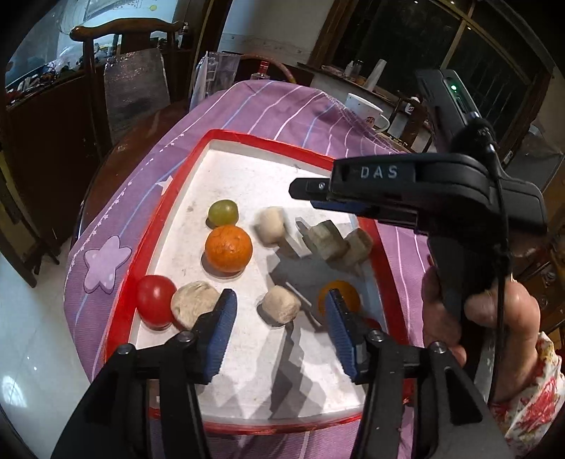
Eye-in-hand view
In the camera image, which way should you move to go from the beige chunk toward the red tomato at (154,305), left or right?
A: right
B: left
B
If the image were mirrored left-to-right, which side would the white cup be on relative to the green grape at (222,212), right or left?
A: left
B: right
A
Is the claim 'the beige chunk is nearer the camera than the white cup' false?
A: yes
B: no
B
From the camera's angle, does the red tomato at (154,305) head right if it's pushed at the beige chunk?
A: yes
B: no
A
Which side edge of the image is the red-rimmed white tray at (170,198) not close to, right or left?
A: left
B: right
B
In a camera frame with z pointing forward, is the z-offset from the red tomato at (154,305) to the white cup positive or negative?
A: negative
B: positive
B
